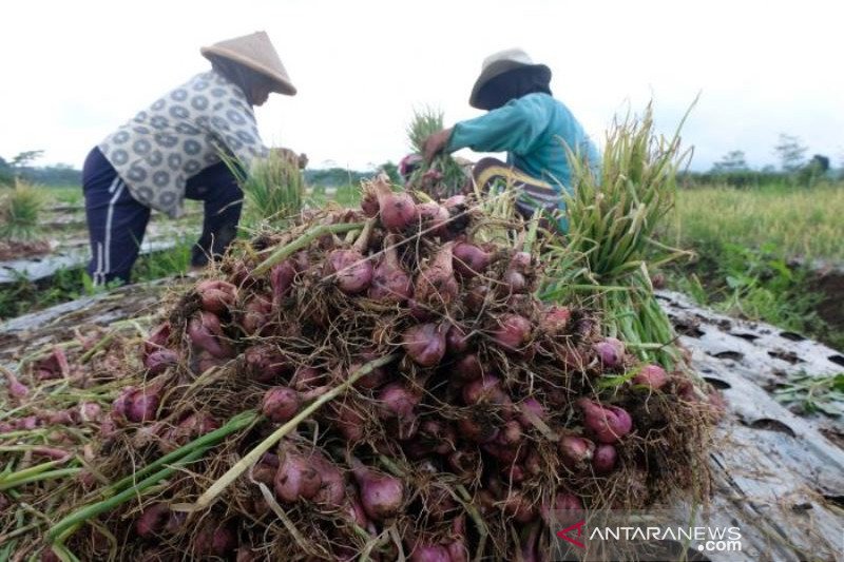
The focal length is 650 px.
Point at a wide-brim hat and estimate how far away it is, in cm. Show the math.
Location: (254, 58)
Endpoints: (204, 46), (295, 89)
Size in pixels = sqrt((295 - 204)**2 + (89 - 46)**2) = 101 px
Physical size ~ 39.8 cm
Depth = focal length * physical size / size in pixels = 650 * 39.8 / 101 = 256.1 cm
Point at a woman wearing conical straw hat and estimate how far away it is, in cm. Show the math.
Location: (181, 156)
Endpoints: (89, 272), (272, 46)
Size in pixels = sqrt((272 - 89)**2 + (272 - 46)**2) = 291 px
Physical size ~ 110.9 cm
Depth = focal length * physical size / size in pixels = 650 * 110.9 / 291 = 247.7 cm
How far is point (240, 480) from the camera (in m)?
0.82
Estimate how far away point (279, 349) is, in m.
0.89
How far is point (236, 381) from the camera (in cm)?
90.2
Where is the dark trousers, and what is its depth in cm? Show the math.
Location: (133, 217)
Endpoints: (89, 224), (241, 207)
Size in pixels = sqrt((241 - 89)**2 + (224 - 207)**2) = 153 px
Physical size ~ 58.7 cm
Depth = focal length * physical size / size in pixels = 650 * 58.7 / 153 = 249.4 cm
